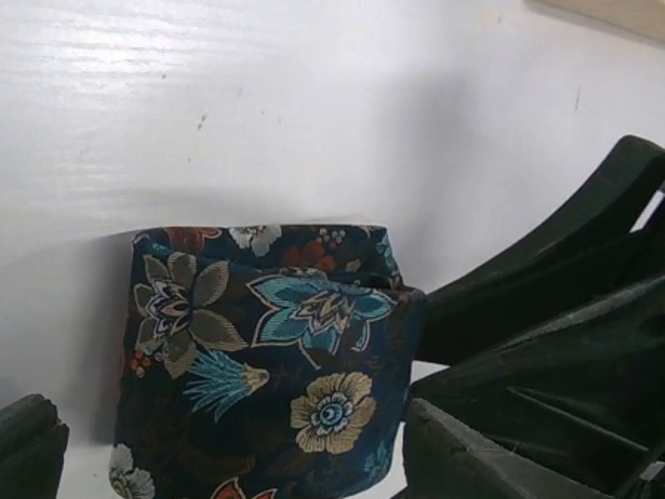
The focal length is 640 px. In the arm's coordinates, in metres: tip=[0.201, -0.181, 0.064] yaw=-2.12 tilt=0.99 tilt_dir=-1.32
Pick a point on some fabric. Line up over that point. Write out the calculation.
Fabric: at (274, 310)
Where the gripper would land: (192, 394)
Gap right in the picture ≈ 0.014 m
Gap up in the picture ≈ 0.021 m
Picture right, in the arm's axes = (cos(yaw), sin(yaw)) = (cos(-2.12), sin(-2.12)) = (-0.522, -0.853)
Picture up, in the arm's axes = (-sin(yaw), cos(yaw)) = (0.853, -0.522)
Move = gap right × picture right + gap up × picture up = 0.014 × (-0.522, -0.853) + 0.021 × (0.853, -0.522) = (0.011, -0.023) m
Target = tip + move = (0.201, -0.181) + (0.011, -0.023) = (0.212, -0.204) m
Length of the move = √(0.011² + (-0.023)²) = 0.025 m
Already lined up (within 0.02 m)? 0.025 ≥ 0.02, so no
